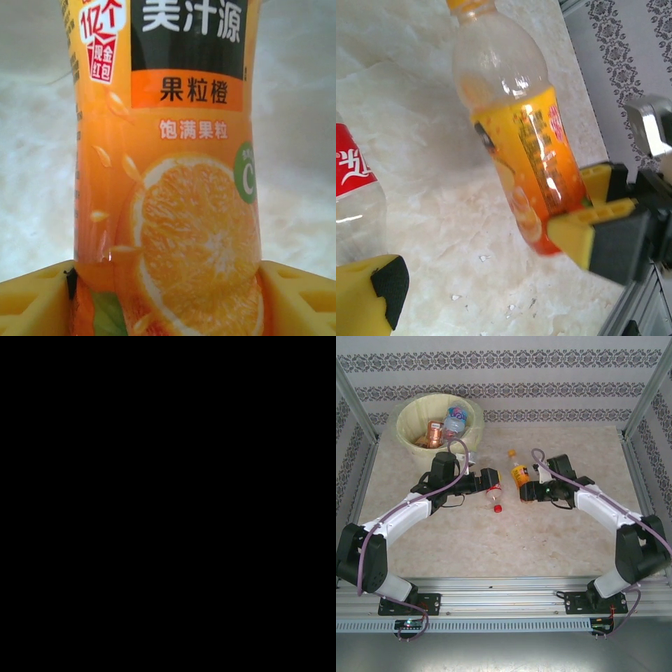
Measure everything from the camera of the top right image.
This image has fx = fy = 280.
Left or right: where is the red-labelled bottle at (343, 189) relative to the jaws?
left
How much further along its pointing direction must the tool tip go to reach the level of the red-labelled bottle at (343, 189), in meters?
0.079
